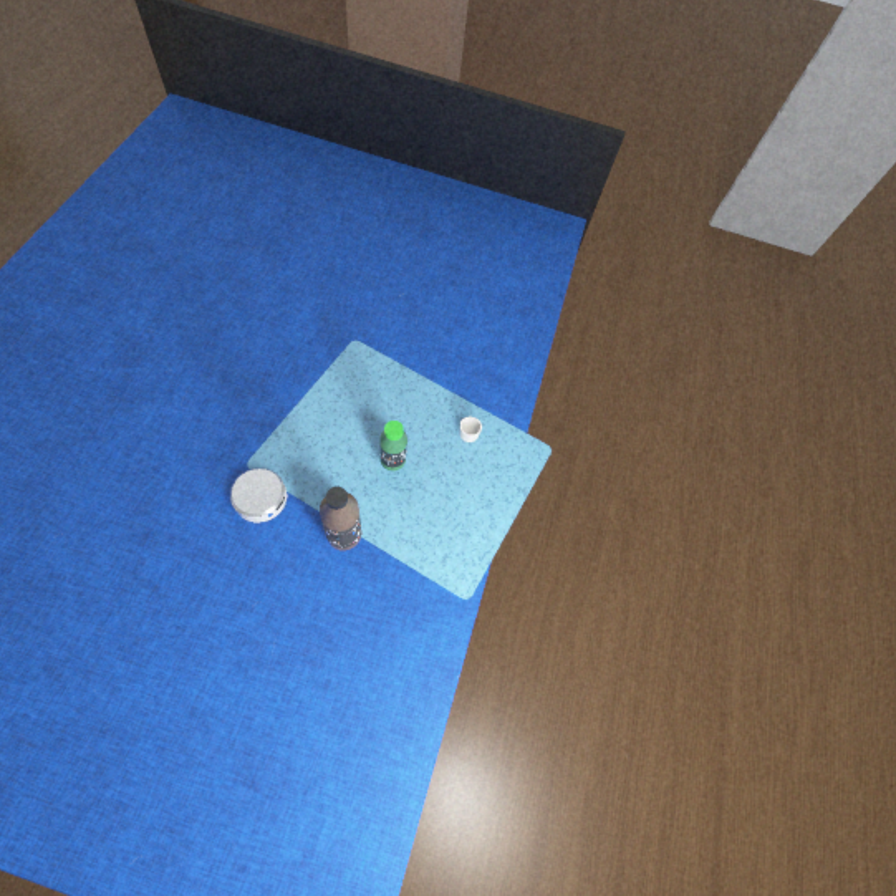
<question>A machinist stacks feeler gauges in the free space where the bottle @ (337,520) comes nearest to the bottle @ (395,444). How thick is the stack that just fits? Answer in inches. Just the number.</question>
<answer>4</answer>
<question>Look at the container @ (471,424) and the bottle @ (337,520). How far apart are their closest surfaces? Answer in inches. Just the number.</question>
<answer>9</answer>
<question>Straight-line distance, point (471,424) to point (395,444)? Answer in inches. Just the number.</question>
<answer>7</answer>
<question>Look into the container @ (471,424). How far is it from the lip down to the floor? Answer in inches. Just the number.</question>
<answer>1</answer>
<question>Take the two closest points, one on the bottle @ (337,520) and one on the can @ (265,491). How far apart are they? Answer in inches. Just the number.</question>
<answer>3</answer>
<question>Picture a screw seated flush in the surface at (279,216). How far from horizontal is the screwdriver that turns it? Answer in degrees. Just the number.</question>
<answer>90</answer>
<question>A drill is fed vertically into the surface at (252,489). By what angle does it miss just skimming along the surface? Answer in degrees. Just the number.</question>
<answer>90</answer>
